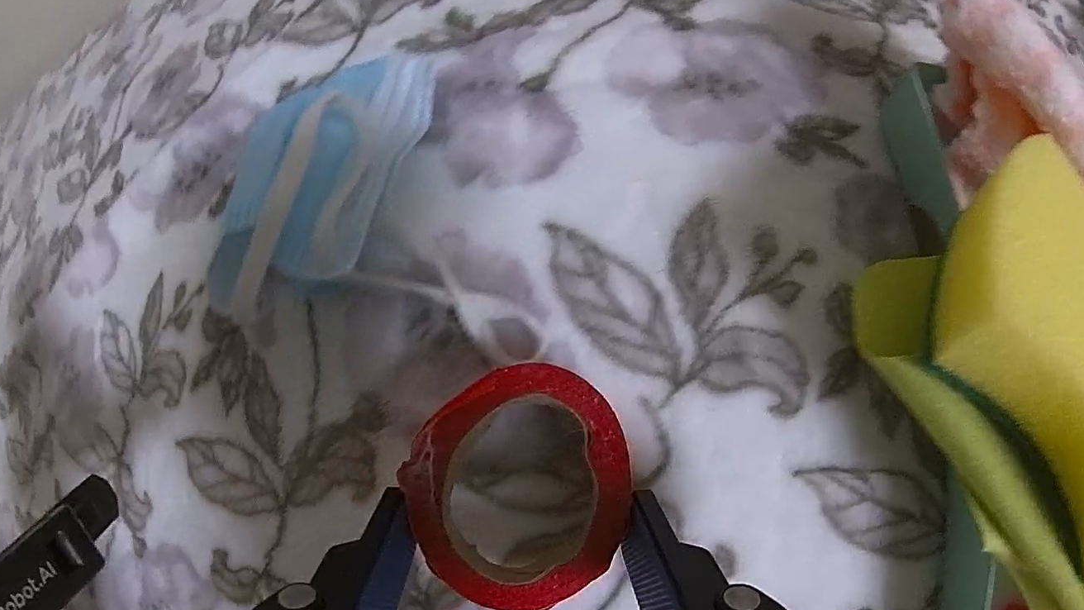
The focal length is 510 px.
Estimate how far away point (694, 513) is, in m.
0.126
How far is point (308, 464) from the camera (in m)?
0.152
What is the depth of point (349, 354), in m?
0.154
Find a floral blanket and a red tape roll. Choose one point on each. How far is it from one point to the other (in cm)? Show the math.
Floral blanket: at (648, 192), depth ~ 14.1 cm
Red tape roll: at (496, 587), depth ~ 11.0 cm
Offset across the image ~ 11.2 cm
Depth offset = 14.1 - 11.0 = 3.1 cm
Straight-line distance = sqrt(offset across the image**2 + depth offset**2) = sqrt(11.2**2 + 3.1**2) = 11.6 cm
